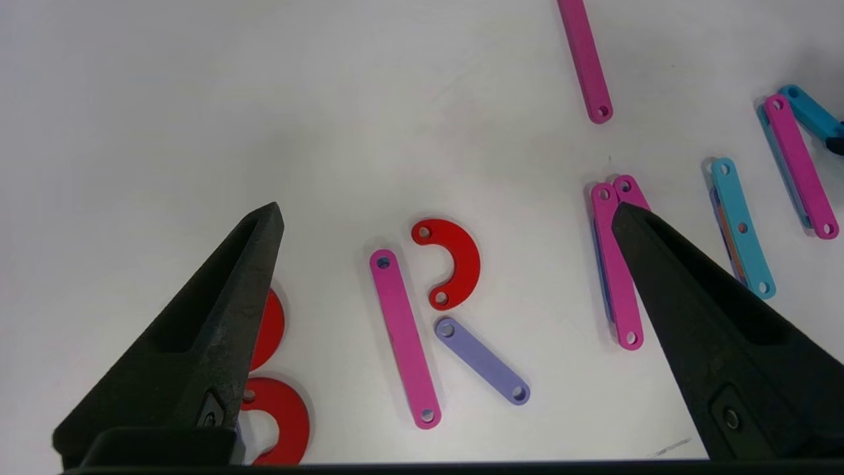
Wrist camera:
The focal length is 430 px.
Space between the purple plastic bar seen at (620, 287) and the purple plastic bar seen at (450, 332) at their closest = 3.0 inches
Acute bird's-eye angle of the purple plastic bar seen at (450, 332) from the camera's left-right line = 41°
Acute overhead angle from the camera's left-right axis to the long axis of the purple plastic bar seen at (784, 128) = 72°
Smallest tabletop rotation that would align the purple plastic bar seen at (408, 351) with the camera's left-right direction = 73°
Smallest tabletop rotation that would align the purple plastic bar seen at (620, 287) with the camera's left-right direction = 81°
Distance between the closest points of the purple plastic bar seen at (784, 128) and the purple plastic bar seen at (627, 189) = 5.3 inches
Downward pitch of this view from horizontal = 81°
